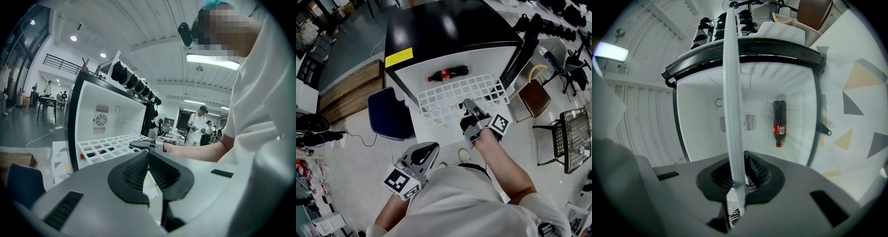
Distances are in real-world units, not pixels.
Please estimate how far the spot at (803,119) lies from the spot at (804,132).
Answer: 0.05 m
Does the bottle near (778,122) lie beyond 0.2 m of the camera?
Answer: Yes
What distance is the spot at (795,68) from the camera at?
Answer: 0.14 m
